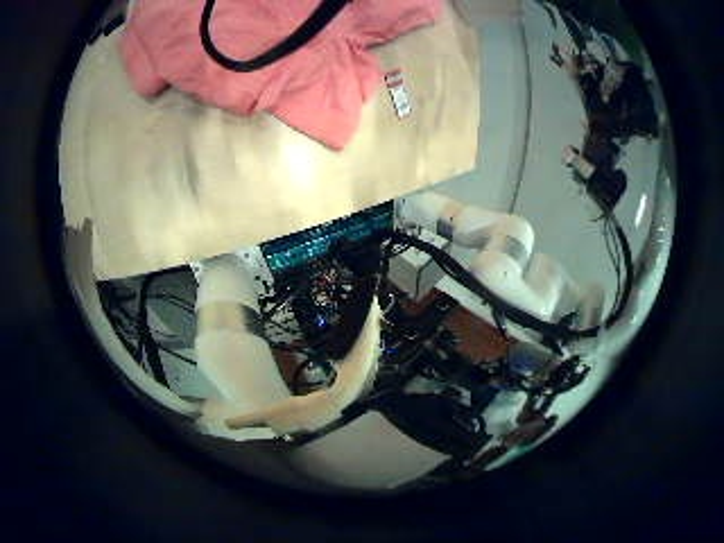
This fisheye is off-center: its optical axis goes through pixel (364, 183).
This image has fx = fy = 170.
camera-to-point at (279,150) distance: 21.2 cm
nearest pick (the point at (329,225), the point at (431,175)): the point at (329,225)
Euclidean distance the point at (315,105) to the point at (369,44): 13.4 cm
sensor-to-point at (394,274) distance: 125.7 cm
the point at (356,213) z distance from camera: 38.5 cm
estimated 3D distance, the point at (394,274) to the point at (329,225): 115.9 cm
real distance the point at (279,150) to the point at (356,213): 22.8 cm
